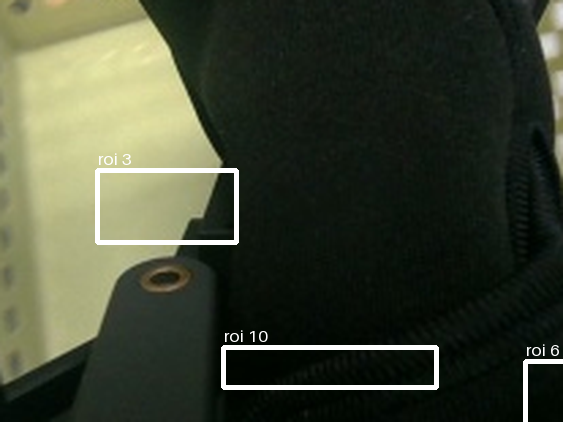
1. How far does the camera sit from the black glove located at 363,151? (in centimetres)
7.0
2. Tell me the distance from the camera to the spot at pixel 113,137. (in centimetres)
24.9
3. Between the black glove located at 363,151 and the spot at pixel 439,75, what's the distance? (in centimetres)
1.3
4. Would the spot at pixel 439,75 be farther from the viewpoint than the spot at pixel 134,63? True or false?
False
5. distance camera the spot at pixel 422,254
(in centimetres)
6.9
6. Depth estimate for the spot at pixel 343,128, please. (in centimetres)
7.1
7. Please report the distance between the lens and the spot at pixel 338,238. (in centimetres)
7.1
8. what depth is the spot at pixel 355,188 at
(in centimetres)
7.0
